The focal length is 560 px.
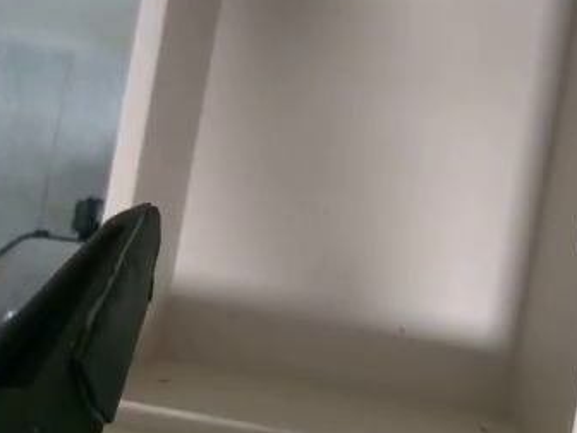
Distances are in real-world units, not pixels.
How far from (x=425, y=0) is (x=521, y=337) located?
1.035ft

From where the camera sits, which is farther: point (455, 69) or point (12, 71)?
point (12, 71)

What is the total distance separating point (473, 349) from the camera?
0.500 meters

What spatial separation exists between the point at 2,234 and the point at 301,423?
2.371 feet

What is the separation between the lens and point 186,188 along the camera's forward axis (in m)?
0.508

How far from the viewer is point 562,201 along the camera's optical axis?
463mm

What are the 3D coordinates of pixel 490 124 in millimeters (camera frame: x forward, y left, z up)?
(502, -183, 84)

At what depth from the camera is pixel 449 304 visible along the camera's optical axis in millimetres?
503

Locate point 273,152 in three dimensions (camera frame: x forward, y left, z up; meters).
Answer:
(0.516, 0.013, 0.058)

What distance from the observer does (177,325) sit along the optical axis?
0.522 meters

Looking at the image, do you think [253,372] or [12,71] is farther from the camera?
[12,71]

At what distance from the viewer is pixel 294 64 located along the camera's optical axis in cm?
51.2

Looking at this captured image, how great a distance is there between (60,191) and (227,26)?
0.532 metres

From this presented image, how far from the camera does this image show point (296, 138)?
0.514 metres

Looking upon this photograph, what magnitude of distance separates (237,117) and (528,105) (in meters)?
0.264

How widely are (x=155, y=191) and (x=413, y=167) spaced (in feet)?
0.742

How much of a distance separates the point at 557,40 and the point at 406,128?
157 millimetres

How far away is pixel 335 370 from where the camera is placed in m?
0.509

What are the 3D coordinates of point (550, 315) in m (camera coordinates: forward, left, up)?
(0.446, -0.216, -0.081)

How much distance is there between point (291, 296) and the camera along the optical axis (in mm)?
514

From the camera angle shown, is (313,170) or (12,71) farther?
(12,71)
